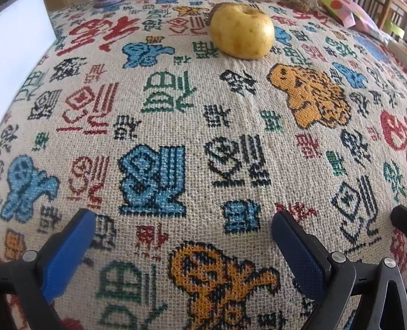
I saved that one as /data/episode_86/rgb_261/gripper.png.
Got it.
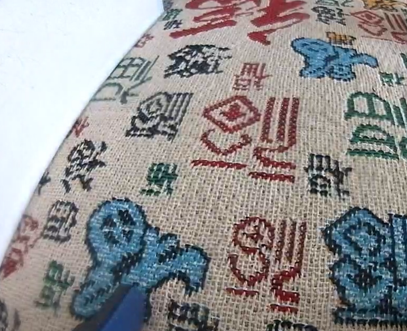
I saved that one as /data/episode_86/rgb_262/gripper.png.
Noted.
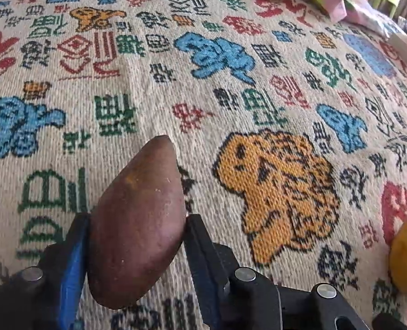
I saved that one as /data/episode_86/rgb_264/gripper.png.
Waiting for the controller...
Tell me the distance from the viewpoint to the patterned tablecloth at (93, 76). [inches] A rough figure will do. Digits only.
8
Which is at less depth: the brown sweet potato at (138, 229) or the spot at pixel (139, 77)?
brown sweet potato at (138, 229)
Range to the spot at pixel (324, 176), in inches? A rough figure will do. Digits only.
7
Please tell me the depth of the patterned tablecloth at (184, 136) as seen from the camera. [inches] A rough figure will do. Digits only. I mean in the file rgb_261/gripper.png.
6
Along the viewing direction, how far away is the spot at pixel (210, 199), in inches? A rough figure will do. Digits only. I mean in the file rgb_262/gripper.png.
6
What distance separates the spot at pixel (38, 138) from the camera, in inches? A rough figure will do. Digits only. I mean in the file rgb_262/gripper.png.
7
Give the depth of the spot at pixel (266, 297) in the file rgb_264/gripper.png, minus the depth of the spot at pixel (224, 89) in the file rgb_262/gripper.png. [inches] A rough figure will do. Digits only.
-5
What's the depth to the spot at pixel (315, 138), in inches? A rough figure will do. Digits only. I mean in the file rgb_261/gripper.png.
6
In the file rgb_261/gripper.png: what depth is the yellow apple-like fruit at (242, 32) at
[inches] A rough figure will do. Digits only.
7
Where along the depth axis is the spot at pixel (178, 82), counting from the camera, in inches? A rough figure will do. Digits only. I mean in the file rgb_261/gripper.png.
7
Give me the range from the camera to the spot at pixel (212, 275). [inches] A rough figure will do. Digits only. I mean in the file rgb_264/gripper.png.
3
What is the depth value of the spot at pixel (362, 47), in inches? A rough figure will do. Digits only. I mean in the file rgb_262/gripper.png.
8
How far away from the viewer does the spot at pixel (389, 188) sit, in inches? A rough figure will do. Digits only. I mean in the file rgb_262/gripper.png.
5
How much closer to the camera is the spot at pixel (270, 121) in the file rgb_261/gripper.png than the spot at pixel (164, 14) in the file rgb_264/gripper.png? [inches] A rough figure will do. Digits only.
4
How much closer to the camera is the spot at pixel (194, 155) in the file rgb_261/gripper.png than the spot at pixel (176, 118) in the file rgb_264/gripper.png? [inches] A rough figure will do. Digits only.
2
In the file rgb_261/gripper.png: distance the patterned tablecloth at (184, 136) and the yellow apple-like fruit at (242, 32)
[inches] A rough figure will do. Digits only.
5
